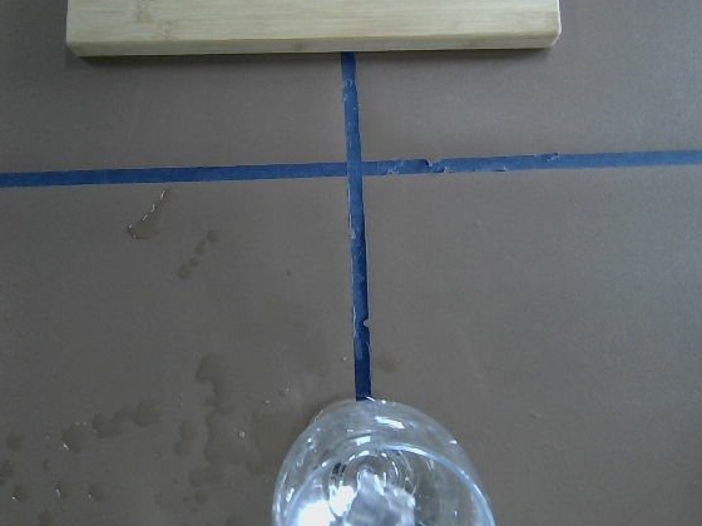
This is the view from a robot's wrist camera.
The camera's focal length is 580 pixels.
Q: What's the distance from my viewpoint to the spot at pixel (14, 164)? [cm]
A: 38.2 centimeters or so.
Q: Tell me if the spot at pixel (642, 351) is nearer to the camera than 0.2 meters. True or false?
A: false
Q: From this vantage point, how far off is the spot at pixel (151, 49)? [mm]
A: 386 millimeters.
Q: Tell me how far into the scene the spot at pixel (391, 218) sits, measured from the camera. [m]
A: The spot at pixel (391, 218) sits about 0.386 meters away.
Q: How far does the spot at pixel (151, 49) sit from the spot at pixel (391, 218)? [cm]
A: Looks like 19.8 centimeters.
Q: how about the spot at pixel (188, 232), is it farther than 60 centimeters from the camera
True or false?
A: false
